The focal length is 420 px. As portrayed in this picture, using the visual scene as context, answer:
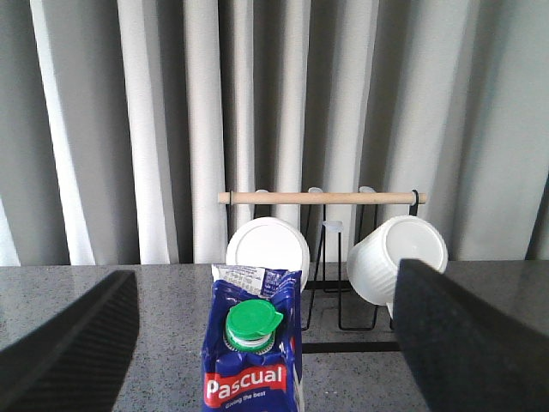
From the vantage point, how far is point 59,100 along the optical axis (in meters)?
0.557

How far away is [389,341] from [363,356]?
0.042 metres

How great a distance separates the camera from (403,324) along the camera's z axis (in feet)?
0.334

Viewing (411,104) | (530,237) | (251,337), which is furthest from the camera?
(530,237)

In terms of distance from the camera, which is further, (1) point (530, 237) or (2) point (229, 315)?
(1) point (530, 237)

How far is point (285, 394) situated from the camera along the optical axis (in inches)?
10.11

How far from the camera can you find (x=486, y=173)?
0.664 m

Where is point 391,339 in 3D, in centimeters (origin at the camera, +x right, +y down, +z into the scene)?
(14.4, 18.8, 52.3)

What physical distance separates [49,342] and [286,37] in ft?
1.758

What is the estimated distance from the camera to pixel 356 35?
55.5 cm

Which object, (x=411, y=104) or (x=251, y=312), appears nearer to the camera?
(x=251, y=312)

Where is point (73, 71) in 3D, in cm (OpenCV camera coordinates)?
(-26.6, -15.2, 56.0)

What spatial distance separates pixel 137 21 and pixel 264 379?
0.461 m

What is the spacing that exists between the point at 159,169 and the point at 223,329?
1.293ft

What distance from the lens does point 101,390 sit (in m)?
0.084

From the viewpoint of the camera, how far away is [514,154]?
0.644 m

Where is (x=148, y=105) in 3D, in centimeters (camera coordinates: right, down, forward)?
(-17.2, -11.2, 57.5)

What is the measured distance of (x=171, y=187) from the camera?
64.6 centimetres

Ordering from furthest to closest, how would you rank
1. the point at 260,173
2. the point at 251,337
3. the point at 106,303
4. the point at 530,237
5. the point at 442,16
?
the point at 530,237 → the point at 260,173 → the point at 442,16 → the point at 251,337 → the point at 106,303

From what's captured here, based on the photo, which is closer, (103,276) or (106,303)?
(106,303)

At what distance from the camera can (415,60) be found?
0.585 meters

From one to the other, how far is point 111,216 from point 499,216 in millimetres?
620
